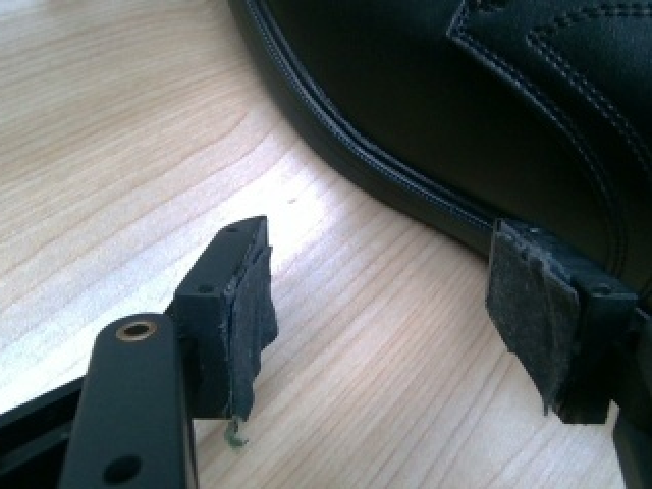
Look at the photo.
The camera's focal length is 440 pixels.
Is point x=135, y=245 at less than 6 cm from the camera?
no

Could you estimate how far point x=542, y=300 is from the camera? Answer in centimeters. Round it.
8 cm from the camera.

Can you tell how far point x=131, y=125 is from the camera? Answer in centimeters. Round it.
About 14 cm.

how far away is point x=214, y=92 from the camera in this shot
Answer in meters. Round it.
Roughly 0.15 m.

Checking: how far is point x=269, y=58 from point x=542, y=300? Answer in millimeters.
approx 115 mm

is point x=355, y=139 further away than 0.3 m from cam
no

